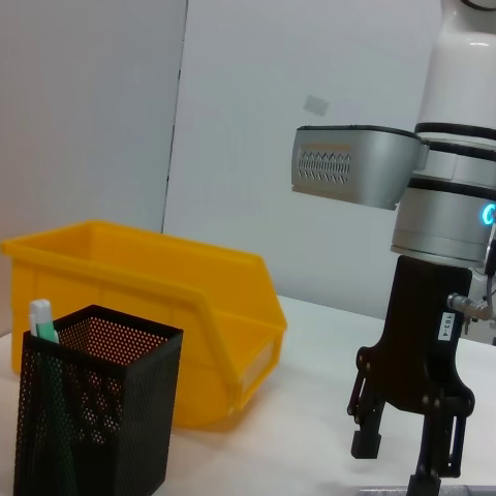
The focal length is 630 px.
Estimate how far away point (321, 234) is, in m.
0.881
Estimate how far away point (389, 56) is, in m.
0.804
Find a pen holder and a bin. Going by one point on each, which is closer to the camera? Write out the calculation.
Pen holder: at (95, 414), depth ≈ 35.7 cm
Bin: at (147, 300), depth ≈ 47.4 cm
Depths: 35.7 < 47.4
Closer to the camera: pen holder
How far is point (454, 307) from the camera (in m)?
0.374
